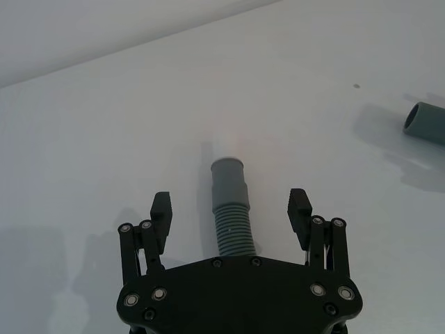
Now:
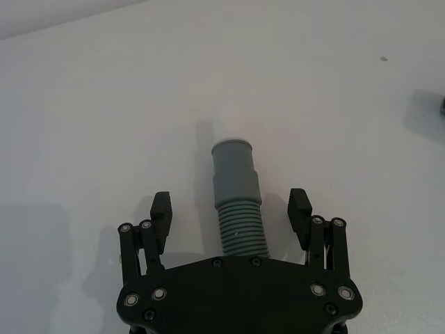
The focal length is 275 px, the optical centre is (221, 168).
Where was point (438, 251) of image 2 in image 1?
[394, 246]
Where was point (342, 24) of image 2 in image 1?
[322, 56]
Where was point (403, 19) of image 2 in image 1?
[376, 50]
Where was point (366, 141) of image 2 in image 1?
[338, 157]
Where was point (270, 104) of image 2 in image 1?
[259, 127]
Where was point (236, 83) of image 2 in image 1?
[230, 110]
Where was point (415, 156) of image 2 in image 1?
[379, 168]
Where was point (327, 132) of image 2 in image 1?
[305, 150]
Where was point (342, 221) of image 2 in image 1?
on the gripper
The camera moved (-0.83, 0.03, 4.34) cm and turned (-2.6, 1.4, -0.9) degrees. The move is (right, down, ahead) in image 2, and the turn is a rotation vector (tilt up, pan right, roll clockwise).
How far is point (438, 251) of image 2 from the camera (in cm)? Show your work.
Match in image 1: (394, 246)
Lens distortion: small
Without the rotation = (394, 246) rotated by (2.6, -1.4, 0.9) degrees = (382, 234)
Parallax in x = 382 - 438 = -56 px
Pixels from centre = 382 - 221 = 161 px
Depth = (focal length * move right - pixels from centre * move ahead) / parallax = (275 * (-0.83) - 161 * 4.34) / (-56) = (-228.25 - 698.74) / (-56) = -926.99 / (-56) = 16.6 cm
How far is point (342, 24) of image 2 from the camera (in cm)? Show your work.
Match in image 1: (322, 56)
Lens distortion: small
Without the rotation = (322, 56) rotated by (2.6, -1.4, 0.9) degrees = (318, 44)
Parallax in x = 318 - 342 = -24 px
Pixels from centre = 318 - 221 = 97 px
Depth = (focal length * move right - pixels from centre * move ahead) / parallax = (275 * (-0.83) - 97 * 4.34) / (-24) = (-228.25 - 420.98) / (-24) = -649.23 / (-24) = 27.1 cm
